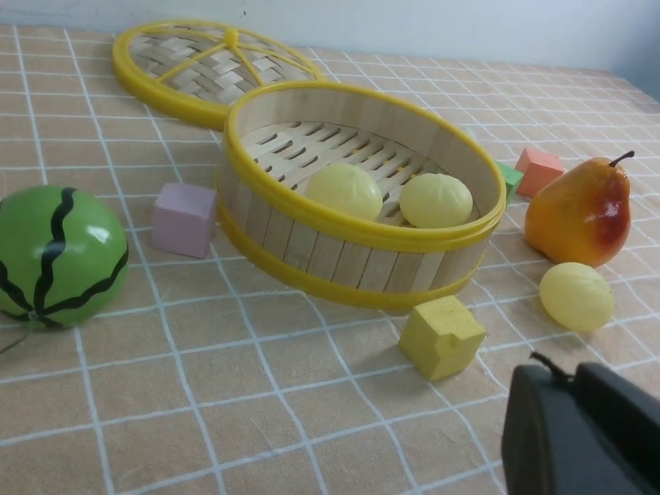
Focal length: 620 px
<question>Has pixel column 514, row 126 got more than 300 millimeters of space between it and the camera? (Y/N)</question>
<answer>Y</answer>
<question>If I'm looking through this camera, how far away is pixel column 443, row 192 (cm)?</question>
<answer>46.5 centimeters</answer>
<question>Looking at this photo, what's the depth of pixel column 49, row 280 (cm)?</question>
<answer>30.6 centimeters</answer>
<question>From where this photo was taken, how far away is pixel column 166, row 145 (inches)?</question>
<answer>20.7 inches</answer>
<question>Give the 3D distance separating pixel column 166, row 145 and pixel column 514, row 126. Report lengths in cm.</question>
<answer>44.8 centimeters</answer>
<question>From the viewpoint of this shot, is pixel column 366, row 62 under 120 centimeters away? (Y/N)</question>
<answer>Y</answer>
